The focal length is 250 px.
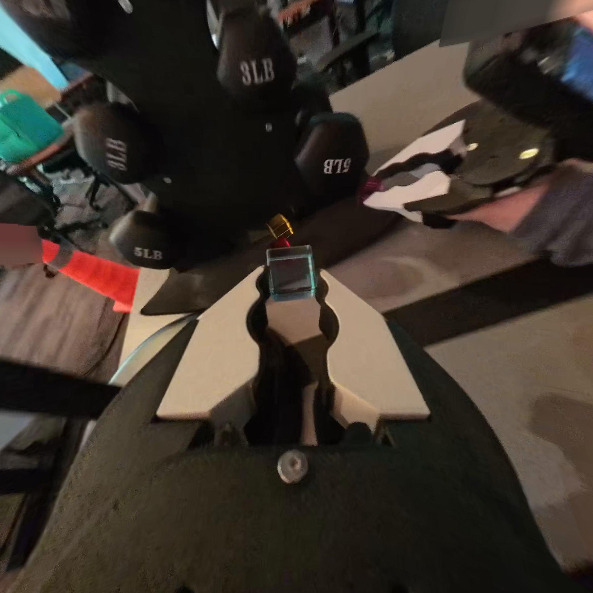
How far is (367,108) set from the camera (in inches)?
19.25

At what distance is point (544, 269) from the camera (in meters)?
0.23

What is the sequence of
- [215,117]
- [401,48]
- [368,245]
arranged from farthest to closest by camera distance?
1. [401,48]
2. [368,245]
3. [215,117]

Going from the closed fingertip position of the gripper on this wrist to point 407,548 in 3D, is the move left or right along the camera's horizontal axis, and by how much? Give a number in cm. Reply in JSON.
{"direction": "right", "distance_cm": 1.8}

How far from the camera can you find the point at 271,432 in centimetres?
20.6

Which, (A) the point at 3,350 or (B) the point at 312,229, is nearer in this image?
(B) the point at 312,229

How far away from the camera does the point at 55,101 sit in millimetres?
2039

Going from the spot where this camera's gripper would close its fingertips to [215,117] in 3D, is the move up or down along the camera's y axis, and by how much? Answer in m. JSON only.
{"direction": "up", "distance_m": 0.166}

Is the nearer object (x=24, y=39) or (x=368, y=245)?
(x=368, y=245)

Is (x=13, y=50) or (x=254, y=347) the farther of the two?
(x=13, y=50)

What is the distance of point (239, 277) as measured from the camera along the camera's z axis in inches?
13.45

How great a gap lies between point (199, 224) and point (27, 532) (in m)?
1.52

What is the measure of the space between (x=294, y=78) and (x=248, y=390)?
0.27m

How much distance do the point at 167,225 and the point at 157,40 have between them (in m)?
0.16

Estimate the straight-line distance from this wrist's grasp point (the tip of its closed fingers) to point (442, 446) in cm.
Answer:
11.2

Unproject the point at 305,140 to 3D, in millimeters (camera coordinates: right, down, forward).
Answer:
(9, -160, 255)

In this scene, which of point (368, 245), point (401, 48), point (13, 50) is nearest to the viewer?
point (368, 245)

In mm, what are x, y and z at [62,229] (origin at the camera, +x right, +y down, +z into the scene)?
(-2163, -619, 2303)

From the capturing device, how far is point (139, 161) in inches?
9.46

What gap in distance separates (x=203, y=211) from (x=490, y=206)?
12.27 inches

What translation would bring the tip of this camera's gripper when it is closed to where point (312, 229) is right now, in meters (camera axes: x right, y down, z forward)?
(0.022, -0.079, 0.199)

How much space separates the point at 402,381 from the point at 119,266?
1.74 meters

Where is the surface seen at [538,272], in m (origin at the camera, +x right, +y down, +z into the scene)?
(0.221, -0.022, 0.227)

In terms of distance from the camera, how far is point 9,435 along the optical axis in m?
0.95

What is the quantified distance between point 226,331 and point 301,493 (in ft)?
0.18

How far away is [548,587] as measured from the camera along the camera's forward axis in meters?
0.04

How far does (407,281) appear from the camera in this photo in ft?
0.88
